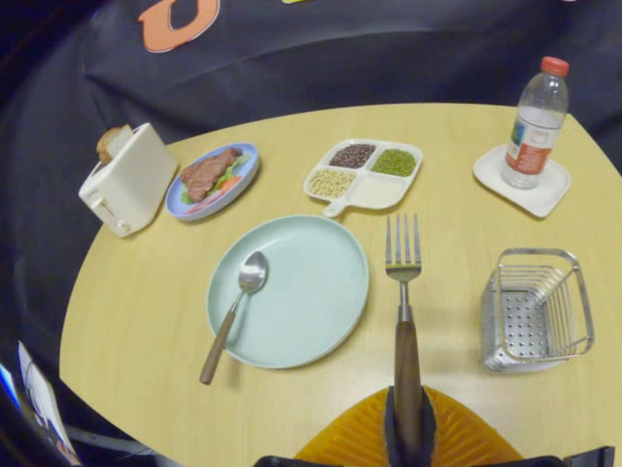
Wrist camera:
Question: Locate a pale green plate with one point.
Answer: (308, 328)

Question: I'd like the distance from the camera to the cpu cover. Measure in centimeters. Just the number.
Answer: no cpu cover in view

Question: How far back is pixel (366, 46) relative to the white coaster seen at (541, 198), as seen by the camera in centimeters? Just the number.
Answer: 26.5

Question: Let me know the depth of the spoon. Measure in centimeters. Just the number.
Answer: 32.9

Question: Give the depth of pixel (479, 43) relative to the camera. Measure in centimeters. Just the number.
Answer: 48.4

